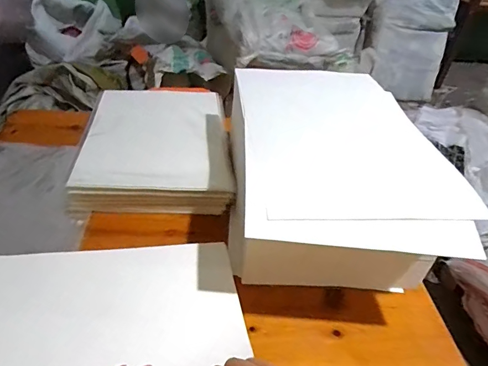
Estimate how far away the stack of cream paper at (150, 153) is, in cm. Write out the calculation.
Endpoints: (66, 183), (235, 182)
Actual size ≈ 33.3 cm
Size in pixels = √((235 - 66)² + (183 - 182)²) = 169 px
Focal length ≈ 390 px
Distance from the camera = focal length · actual size / size in pixels = 390 · 33.3 / 169 = 76.8 cm
